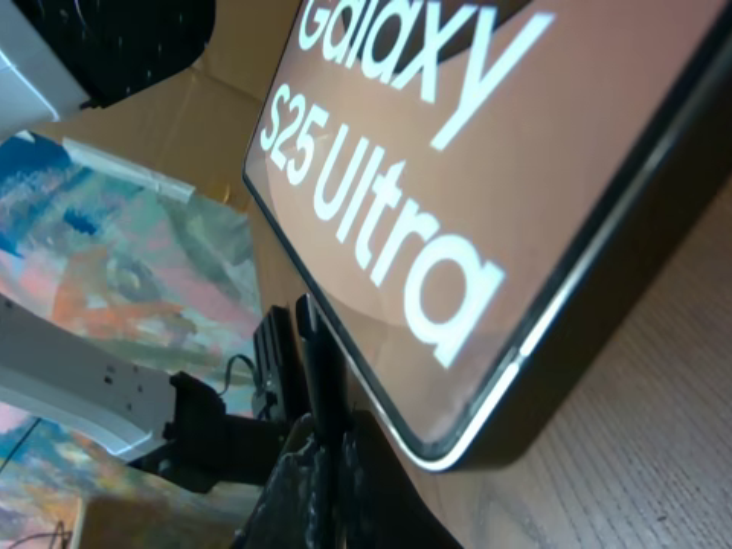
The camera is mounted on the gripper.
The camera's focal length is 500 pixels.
Which is farther from the spot the photo was taken from, point (673, 432) or point (189, 302)? -> Point (189, 302).
does point (467, 511) sit closer to the lens than point (270, 500) does
True or false? -> False.
Please determine how far apart point (57, 368) and point (189, 302) are. -> About 75.6 cm.
Which is the more faraway one, point (57, 368) or point (145, 139)? -> Point (145, 139).
How far off is point (613, 493) from whoever took this picture? -> About 26.2 cm.
Between point (467, 511) and point (270, 500), what's the distance? -> About 30.0 cm.
